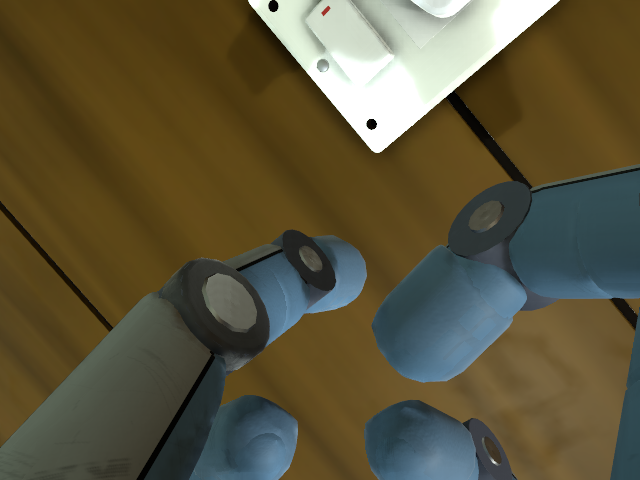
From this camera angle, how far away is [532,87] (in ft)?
0.699

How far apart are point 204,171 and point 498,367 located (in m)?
0.173

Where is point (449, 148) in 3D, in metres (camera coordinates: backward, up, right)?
(-0.230, 0.039, 0.056)

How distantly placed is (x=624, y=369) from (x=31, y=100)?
32.3 centimetres

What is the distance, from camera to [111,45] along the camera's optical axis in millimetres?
262

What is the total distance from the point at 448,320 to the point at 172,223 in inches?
8.80

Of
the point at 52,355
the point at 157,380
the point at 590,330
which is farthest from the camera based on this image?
the point at 52,355

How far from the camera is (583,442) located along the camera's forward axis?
0.256m

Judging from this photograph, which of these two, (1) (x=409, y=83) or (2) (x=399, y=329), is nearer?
(2) (x=399, y=329)

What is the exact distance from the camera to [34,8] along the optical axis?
268 millimetres

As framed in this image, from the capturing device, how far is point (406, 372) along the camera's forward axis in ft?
0.298

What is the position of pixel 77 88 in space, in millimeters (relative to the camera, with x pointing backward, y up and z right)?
(-276, 78, -125)

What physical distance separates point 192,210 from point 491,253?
217 mm

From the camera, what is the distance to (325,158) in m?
0.248

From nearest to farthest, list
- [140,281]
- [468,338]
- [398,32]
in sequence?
1. [468,338]
2. [398,32]
3. [140,281]

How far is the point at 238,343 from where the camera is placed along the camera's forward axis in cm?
7.8

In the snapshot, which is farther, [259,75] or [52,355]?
[52,355]

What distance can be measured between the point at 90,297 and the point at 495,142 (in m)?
0.243

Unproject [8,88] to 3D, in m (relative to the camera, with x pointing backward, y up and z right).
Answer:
(-0.289, 0.082, -0.168)

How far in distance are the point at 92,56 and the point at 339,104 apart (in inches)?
5.20

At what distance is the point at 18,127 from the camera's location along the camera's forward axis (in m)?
0.295

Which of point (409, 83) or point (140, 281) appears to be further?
point (140, 281)

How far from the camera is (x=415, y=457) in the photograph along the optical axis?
10.5 centimetres
